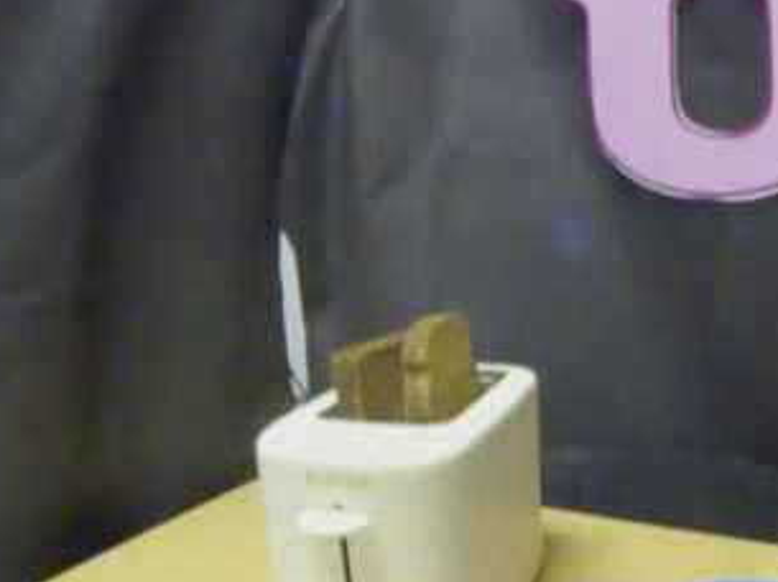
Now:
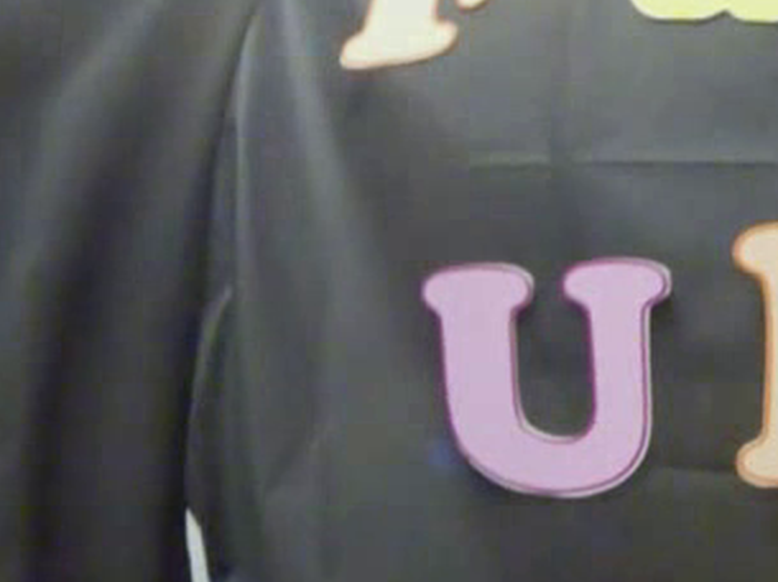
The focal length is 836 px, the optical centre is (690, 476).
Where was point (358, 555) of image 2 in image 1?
[477, 272]
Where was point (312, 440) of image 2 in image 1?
[428, 157]
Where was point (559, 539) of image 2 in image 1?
[718, 257]
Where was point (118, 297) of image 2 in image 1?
[209, 12]
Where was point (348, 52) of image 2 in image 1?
out of view
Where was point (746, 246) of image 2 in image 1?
out of view
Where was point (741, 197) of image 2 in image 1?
out of view
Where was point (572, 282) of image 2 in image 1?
out of view
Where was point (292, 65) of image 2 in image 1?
out of view
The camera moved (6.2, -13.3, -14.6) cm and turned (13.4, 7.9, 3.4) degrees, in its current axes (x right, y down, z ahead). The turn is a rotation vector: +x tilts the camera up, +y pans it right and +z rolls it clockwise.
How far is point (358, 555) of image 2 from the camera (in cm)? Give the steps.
In image 1: (477, 272)
Lens distortion: too large to triangulate
Depth ≈ 101.2 cm
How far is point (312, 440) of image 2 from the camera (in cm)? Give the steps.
In image 1: (428, 157)
Lens distortion: too large to triangulate
Depth ≈ 100.4 cm
